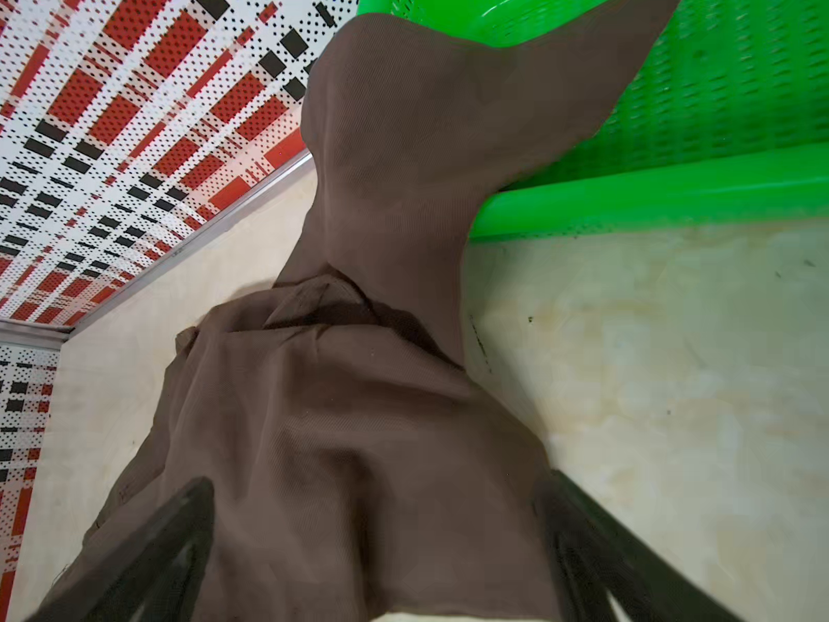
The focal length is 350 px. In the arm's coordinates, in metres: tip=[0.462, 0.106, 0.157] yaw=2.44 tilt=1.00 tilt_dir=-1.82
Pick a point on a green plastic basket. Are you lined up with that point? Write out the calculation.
Green plastic basket: pixel (746, 89)
Where the gripper would land if lowered straight down: (481, 488)
Gap right in the picture ~ 0.155 m
Gap up in the picture ~ 0.186 m
Picture right, in the arm's axes = (cos(yaw), sin(yaw)) = (cos(2.44), sin(2.44)) = (-0.764, 0.645)
Picture up, in the arm's axes = (-sin(yaw), cos(yaw)) = (-0.645, -0.764)
Move = gap right * picture right + gap up * picture up = 0.155 * (-0.764, 0.645) + 0.186 * (-0.645, -0.764) = (-0.238, -0.042) m
Goal = tip + move = (0.462, 0.106) + (-0.238, -0.042) = (0.224, 0.064) m
Length of the move = sqrt((-0.238)**2 + (-0.042)**2) = 0.242 m
Lined up (within 0.02 m)? 0.242 >= 0.02, so no
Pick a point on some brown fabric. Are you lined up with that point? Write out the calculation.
Brown fabric: pixel (373, 469)
Where the gripper would land if lowered straight down: (481, 488)
Gap right in the picture ~ -0.052 m
Gap up in the picture ~ 0.007 m
Picture right, in the arm's axes = (cos(yaw), sin(yaw)) = (cos(2.44), sin(2.44)) = (-0.764, 0.645)
Picture up, in the arm's axes = (-sin(yaw), cos(yaw)) = (-0.645, -0.764)
Move = gap right * picture right + gap up * picture up = -0.052 * (-0.764, 0.645) + 0.007 * (-0.645, -0.764) = (0.035, -0.039) m
Goal = tip + move = (0.462, 0.106) + (0.035, -0.039) = (0.497, 0.067) m
Length of the move = sqrt(0.035**2 + (-0.039)**2) = 0.052 m
Lined up (within 0.02 m)? 0.052 >= 0.02, so no
